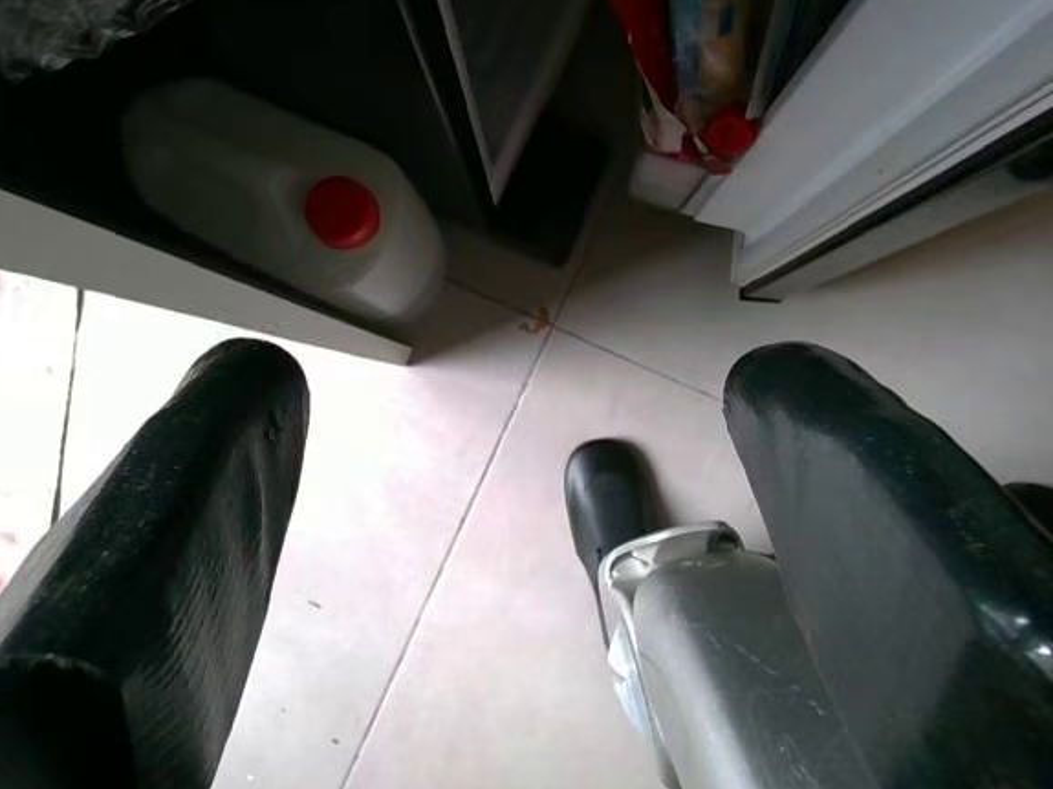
Jaw opening for the red cap near 343,213? I need it in centimeters. Round it.

4cm

